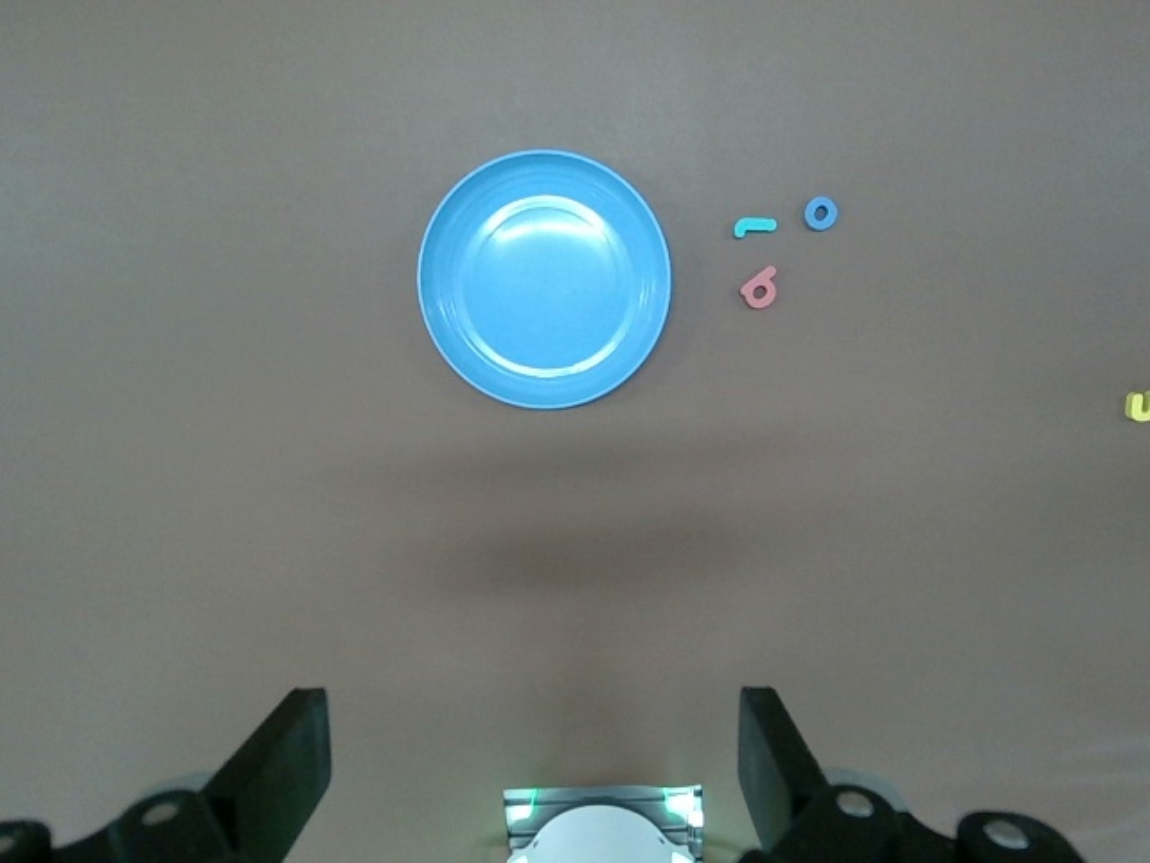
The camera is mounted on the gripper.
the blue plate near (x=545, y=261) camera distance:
55.6 centimetres
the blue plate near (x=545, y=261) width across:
19.7 centimetres
